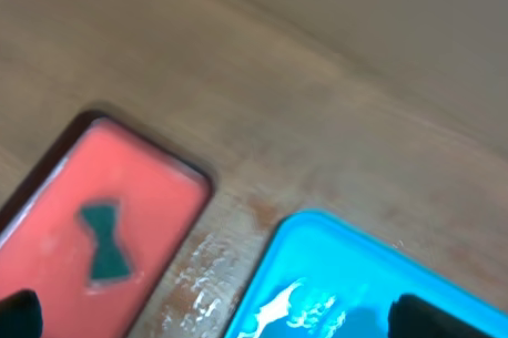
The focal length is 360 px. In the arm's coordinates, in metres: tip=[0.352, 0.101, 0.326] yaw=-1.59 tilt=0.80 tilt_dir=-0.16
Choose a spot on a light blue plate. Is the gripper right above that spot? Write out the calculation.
Light blue plate: at (307, 331)
Going straight down, the gripper lands at: (169, 306)
Offset right in the picture: about 0.161 m
Offset up in the picture: about -0.027 m
Picture right, in the arm's axes = (cos(yaw), sin(yaw)) = (cos(-1.59), sin(-1.59)) = (-0.019, -1.000)
Picture up, in the arm's axes = (-sin(yaw), cos(yaw)) = (1.000, -0.019)
Move = offset right * picture right + offset up * picture up = 0.161 * (-0.019, -1.000) + (-0.027) * (1.000, -0.019) = (-0.030, -0.160) m
Goal = tip + move = (0.352, 0.101) + (-0.030, -0.160) = (0.322, -0.059) m
Length of the move = sqrt((-0.030)^2 + (-0.160)^2) = 0.163 m
Lined up (within 0.02 m)? 0.163 >= 0.02, so no
